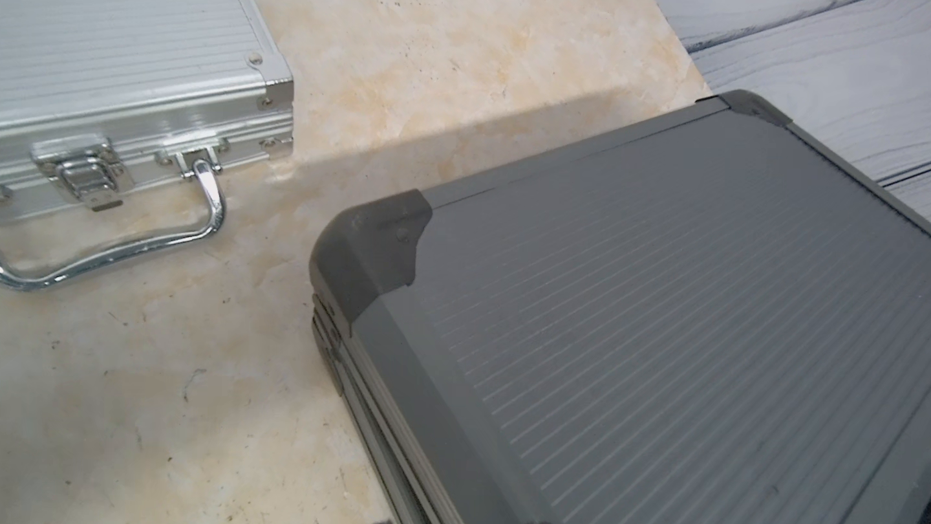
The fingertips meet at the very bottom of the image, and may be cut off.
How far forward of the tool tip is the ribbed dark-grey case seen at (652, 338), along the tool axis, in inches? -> 3.2 in
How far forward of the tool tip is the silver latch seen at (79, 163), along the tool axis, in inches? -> 5.3 in
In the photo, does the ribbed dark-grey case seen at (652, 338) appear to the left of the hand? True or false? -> false
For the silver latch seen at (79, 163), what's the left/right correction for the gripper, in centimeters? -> 16.4 cm left
